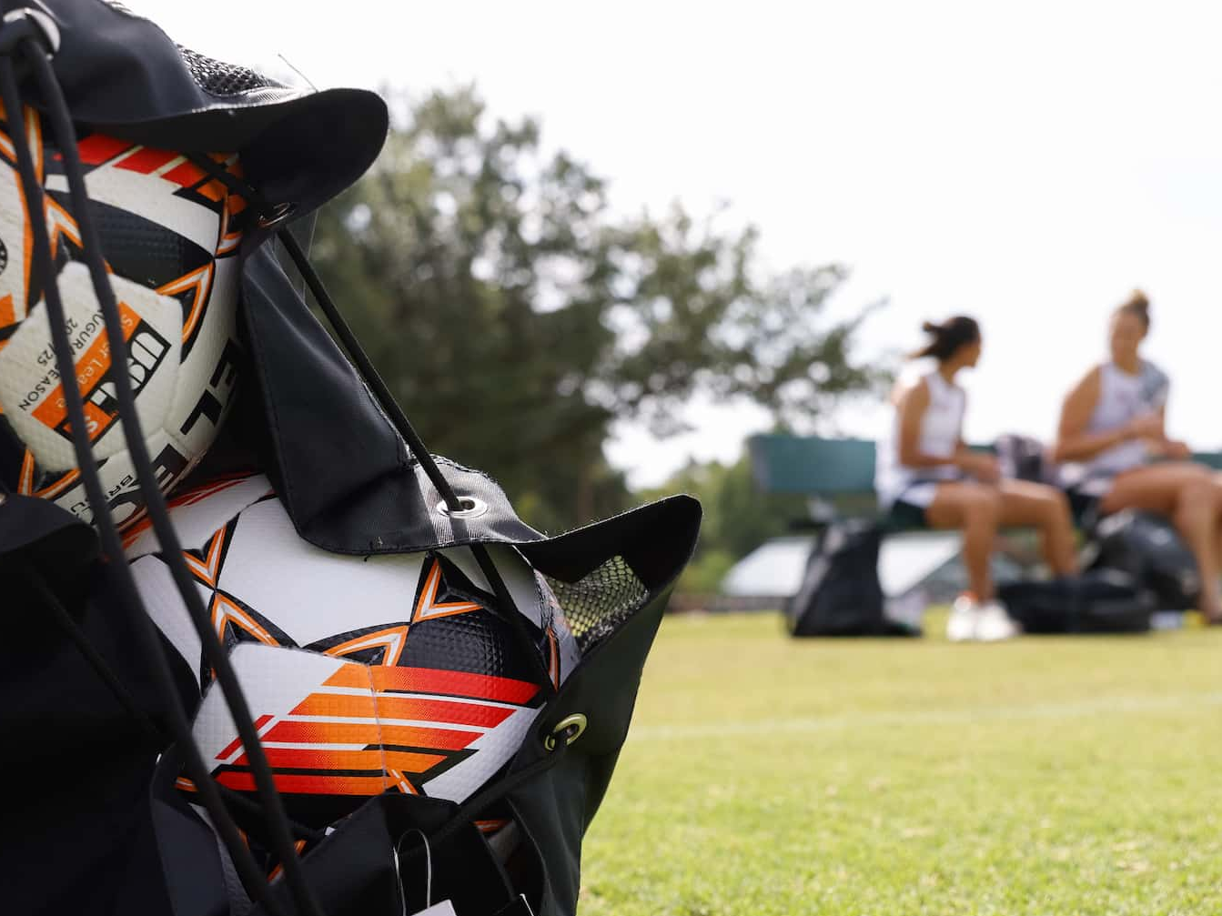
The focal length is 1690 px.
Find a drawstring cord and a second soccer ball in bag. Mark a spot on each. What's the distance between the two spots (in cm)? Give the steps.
Drawstring cord: at (281, 836), depth ≈ 72.5 cm
Second soccer ball in bag: at (355, 654), depth ≈ 86.2 cm
Gap in the image plane ≈ 7.9 cm
Depth gap = 86.2 - 72.5 = 13.7 cm
Distance = √(gap in the image plane² + depth gap²) = √(7.9² + 13.7²) = 15.8 cm
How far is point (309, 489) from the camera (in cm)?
88.4
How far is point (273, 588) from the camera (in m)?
0.873
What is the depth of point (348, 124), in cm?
87.5
